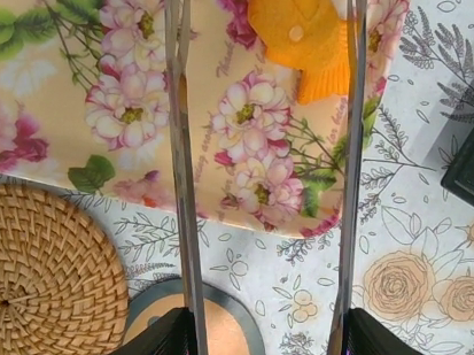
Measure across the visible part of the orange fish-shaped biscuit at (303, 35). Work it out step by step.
Actual span ≈ 3.5 cm
Edge pixels: (267, 58), (336, 15)
Span in pixels = √((336 - 267)² + (58 - 15)²) = 81 px
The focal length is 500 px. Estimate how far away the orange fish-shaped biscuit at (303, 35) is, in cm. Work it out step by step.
Depth = focal length × actual span / span in pixels = 500 × 3.5 / 81 = 21.6 cm
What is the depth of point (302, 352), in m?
0.267
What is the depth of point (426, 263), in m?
0.263
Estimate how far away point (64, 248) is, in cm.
22.9
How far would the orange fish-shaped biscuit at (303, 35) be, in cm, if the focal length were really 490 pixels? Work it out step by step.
Depth = focal length × actual span / span in pixels = 490 × 3.5 / 81 = 21.2 cm
